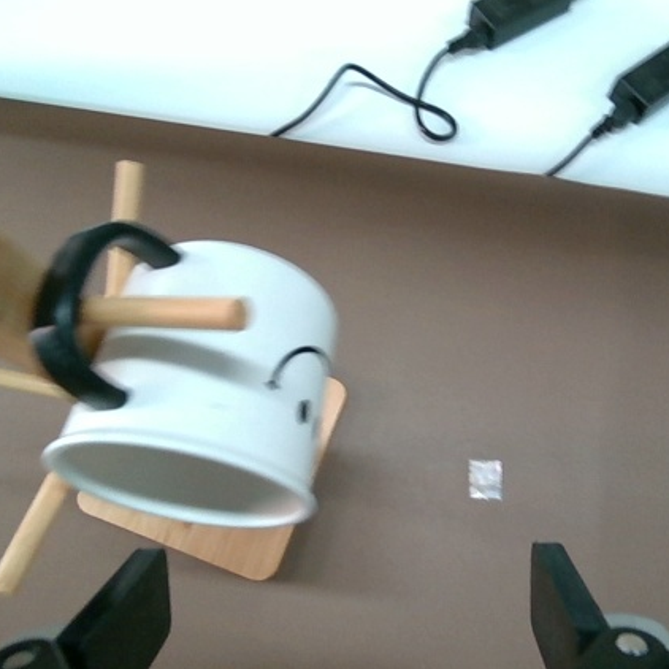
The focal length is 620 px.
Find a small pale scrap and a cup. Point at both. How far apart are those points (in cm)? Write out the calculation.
Small pale scrap: at (484, 482), depth: about 48.0 cm
Cup: at (198, 384), depth: about 20.0 cm
Gap across the image: about 17.0 cm
Depth gap = 48.0 - 20.0 = 28.0 cm
Straight-line distance = sqrt(gap across the image^2 + depth gap^2) = sqrt(17.0^2 + 28.0^2) = 32.8 cm
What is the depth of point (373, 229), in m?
0.553
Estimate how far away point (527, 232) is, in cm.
55.6
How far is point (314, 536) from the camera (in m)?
0.463
